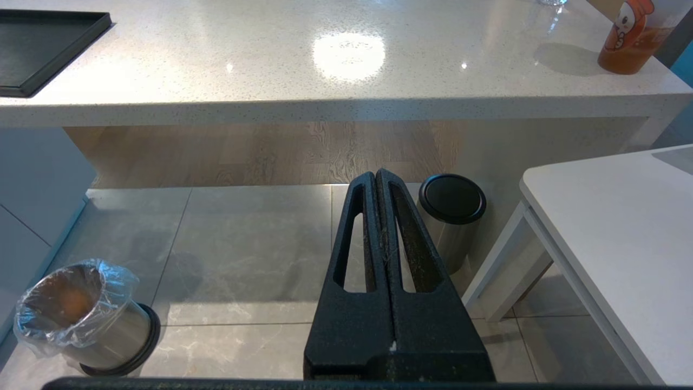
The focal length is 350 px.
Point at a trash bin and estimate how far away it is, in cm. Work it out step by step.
Position in the image: (66, 316)
Opposite edges: (74, 358), (108, 263)
Size in pixels = √((108 − 74)² + (358 − 263)²) = 101 px
Physical size ≈ 24.4 cm
Distance = focal length × physical size ÷ size in pixels = 350 × 24.4 ÷ 101 = 84.6 cm
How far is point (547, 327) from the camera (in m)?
1.09
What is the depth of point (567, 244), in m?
0.45
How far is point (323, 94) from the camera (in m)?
0.48
